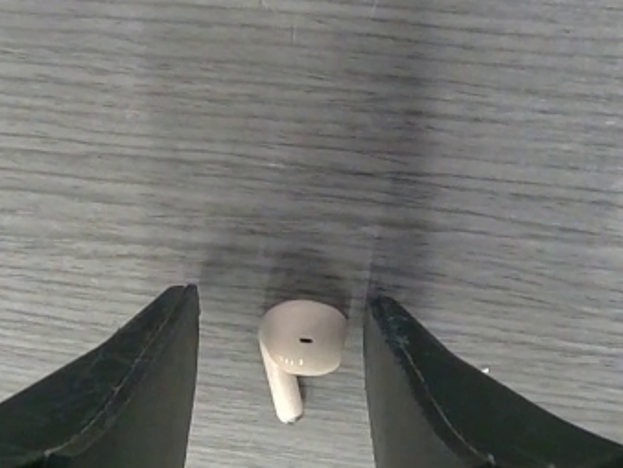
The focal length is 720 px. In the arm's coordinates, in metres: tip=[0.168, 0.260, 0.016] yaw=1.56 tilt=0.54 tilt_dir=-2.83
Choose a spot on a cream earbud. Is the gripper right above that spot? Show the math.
Cream earbud: pixel (303, 332)
Spot straight below the gripper: (280, 314)
Error right in the picture ~ 0.005 m
Error up in the picture ~ -0.003 m
Picture right, in the arm's axes = (cos(yaw), sin(yaw)) = (cos(1.56), sin(1.56)) = (0.011, 1.000)
Picture up, in the arm's axes = (-sin(yaw), cos(yaw)) = (-1.000, 0.011)
Move = error right * picture right + error up * picture up = 0.005 * (0.011, 1.000) + (-0.003) * (-1.000, 0.011) = (0.003, 0.005) m
Goal = tip + move = (0.168, 0.260) + (0.003, 0.005) = (0.171, 0.265) m
Distance to move = sqrt(0.003**2 + 0.005**2) = 0.006 m
Lined up (within 0.02 m)? 0.006 < 0.02, so yes
